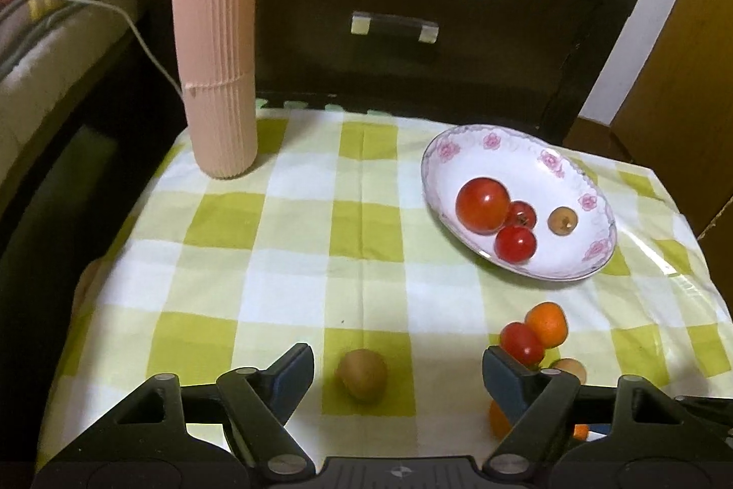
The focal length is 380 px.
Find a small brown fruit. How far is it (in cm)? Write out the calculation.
Pixel: (360, 370)
Opposite edges: (338, 365), (386, 384)
Span in the image = √((386 − 338)² + (384 − 365)²) = 52 px
Real span ≈ 2.9 cm
Depth = focal length × real span / span in the image = 380 × 2.9 / 52 = 21.2 cm
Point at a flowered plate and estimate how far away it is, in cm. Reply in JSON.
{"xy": [537, 176], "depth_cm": 35.9}
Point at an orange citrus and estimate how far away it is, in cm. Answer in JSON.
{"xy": [546, 320], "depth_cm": 24.5}
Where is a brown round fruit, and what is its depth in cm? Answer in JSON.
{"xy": [562, 219], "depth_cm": 30.6}
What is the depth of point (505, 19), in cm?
34.5
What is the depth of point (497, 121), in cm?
46.3
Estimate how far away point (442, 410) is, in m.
0.219
